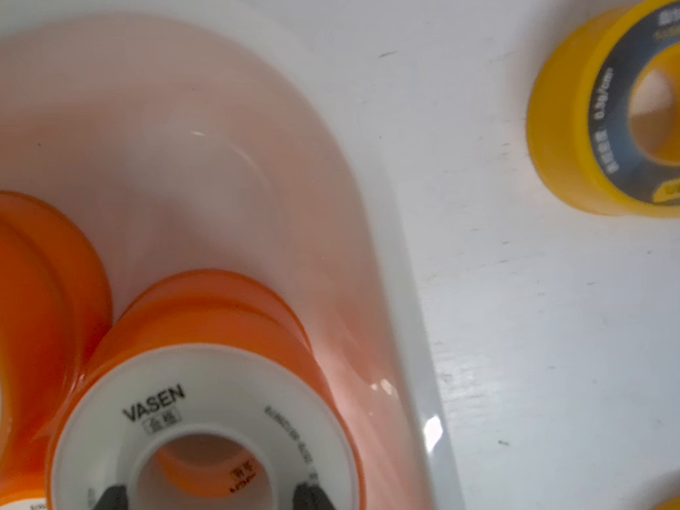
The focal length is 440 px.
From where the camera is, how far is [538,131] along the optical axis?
146mm

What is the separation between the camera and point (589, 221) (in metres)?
0.159

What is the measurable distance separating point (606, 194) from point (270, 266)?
0.299 feet

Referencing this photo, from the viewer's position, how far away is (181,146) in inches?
5.06

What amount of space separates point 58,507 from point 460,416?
0.415 feet

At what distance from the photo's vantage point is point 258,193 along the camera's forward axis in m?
0.135

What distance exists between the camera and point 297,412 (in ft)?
0.313

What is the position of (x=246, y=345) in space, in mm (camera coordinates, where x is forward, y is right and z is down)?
(95, -21, 19)

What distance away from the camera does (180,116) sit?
12.8cm

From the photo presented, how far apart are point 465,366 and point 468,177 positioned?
0.058m

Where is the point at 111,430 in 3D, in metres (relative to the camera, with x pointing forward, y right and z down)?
(0.087, -0.049, 0.036)

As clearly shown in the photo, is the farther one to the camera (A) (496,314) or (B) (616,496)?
(B) (616,496)

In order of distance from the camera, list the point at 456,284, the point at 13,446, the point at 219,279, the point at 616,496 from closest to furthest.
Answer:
the point at 13,446 → the point at 219,279 → the point at 456,284 → the point at 616,496

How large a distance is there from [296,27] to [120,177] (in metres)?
0.067

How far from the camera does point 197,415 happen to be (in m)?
0.090

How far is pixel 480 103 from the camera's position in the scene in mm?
146

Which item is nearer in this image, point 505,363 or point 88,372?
point 88,372

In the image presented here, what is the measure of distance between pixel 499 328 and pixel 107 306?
0.412 ft

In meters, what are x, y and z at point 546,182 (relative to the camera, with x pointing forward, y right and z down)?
(0.153, 0.058, -0.020)

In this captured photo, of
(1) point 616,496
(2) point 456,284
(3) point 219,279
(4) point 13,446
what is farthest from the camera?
(1) point 616,496

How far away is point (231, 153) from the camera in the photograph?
0.133 metres

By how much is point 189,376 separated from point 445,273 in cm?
9.2

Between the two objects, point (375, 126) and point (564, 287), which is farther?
point (564, 287)
